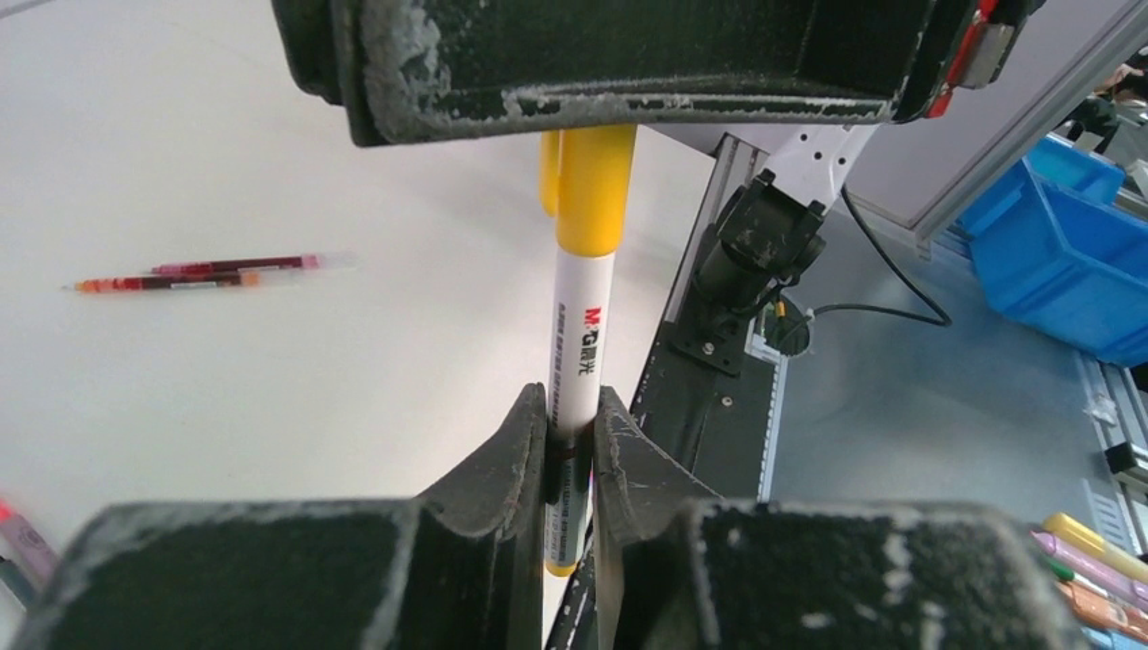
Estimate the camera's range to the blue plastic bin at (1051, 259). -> about 0.656 meters
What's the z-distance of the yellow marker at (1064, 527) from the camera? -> about 0.519 meters
